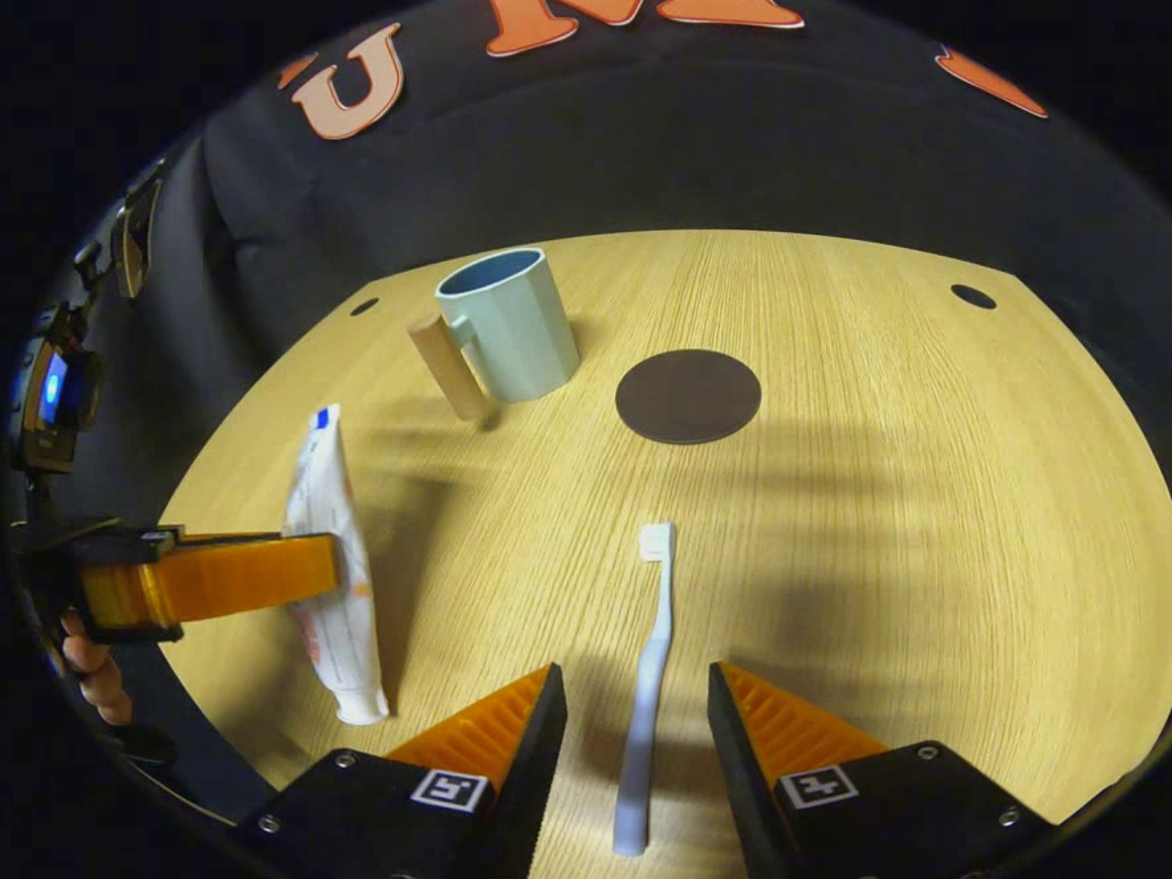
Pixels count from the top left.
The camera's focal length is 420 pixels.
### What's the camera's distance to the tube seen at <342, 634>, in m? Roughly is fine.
Approx. 0.15 m

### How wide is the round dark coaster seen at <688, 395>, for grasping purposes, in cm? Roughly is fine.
Approx. 9 cm

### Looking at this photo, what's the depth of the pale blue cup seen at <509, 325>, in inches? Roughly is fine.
Approx. 9 in

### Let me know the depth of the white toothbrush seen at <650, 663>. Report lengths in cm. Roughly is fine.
Approx. 16 cm

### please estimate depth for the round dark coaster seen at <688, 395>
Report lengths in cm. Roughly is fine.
Approx. 25 cm

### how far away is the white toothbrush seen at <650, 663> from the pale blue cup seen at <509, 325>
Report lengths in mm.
Approx. 216 mm

